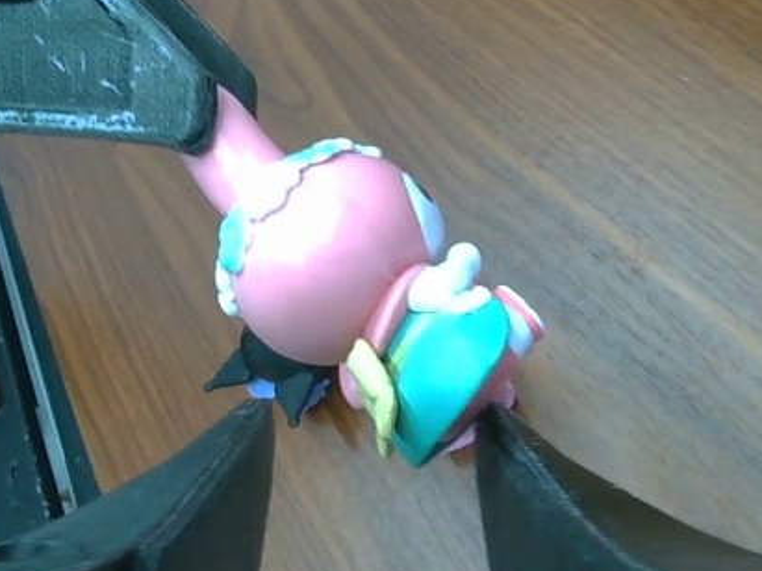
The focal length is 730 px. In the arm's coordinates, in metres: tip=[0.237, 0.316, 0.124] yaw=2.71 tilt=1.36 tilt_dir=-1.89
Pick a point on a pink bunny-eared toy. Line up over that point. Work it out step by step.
Pink bunny-eared toy: at (334, 269)
Where the gripper would land: (369, 414)
Gap right in the picture ≈ 0.015 m (measured parallel to the ground, though from here the point appears left of the landing spot)
Gap up in the picture ≈ 0.008 m
Picture right, in the arm's axes = (cos(yaw), sin(yaw)) = (cos(2.71), sin(2.71)) = (-0.908, 0.418)
Picture up, in the arm's axes = (-sin(yaw), cos(yaw)) = (-0.418, -0.908)
Move = gap right · picture right + gap up · picture up = 0.015 · (-0.908, 0.418) + 0.008 · (-0.418, -0.908) = (-0.017, -0.001) m
New position = tip + move = (0.237, 0.316) + (-0.017, -0.001) = (0.220, 0.315) m
Length of the move = √((-0.017)² + (-0.001)²) = 0.017 m
Already lined up (within 0.02 m)? 0.017 < 0.02, so yes
